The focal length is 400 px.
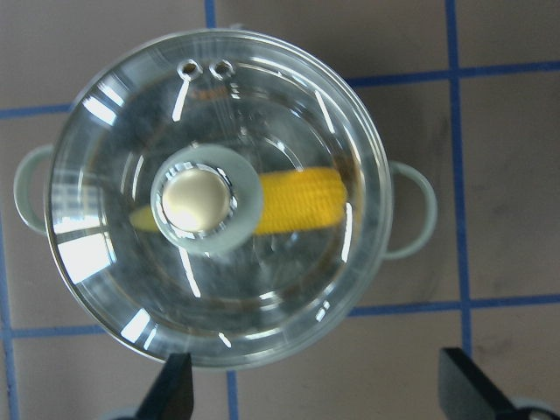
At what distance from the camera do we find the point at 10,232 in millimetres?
426

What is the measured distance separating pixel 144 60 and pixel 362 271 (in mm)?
222

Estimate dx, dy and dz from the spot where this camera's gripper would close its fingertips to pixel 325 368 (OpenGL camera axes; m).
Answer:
(0.030, -0.107, -0.258)

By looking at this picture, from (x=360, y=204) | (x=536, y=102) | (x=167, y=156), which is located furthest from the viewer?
(x=536, y=102)

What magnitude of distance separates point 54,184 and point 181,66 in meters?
0.129

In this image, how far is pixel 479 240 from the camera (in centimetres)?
40.8

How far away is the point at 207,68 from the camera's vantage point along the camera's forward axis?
12.25 inches

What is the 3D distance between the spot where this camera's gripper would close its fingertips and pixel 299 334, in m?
0.136

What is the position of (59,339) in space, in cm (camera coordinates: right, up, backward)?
(-23.9, -14.1, -42.7)

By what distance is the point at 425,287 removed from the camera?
41.1cm

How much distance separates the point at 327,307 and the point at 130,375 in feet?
0.838

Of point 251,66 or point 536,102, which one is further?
point 536,102

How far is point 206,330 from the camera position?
0.316m

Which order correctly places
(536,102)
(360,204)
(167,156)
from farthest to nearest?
(536,102) > (167,156) > (360,204)

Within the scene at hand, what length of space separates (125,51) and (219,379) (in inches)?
13.92

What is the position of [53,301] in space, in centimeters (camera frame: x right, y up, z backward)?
(-24.5, -10.0, -42.6)

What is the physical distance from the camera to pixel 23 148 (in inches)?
16.64

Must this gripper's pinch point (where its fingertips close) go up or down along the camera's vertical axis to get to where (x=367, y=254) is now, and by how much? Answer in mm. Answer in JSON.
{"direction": "up", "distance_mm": 27}

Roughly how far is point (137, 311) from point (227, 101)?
0.184 m

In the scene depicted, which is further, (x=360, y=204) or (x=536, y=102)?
(x=536, y=102)

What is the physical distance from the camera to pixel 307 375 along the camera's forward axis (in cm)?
41.8

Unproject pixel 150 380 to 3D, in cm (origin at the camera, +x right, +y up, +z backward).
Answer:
(-14.2, -18.2, -42.4)

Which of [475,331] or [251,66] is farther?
[475,331]

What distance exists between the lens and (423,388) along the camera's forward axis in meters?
0.414

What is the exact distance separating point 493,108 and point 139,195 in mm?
349

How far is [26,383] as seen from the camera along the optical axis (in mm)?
430

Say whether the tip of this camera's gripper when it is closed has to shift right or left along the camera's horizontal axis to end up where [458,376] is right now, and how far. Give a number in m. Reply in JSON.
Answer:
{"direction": "right", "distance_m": 0.044}
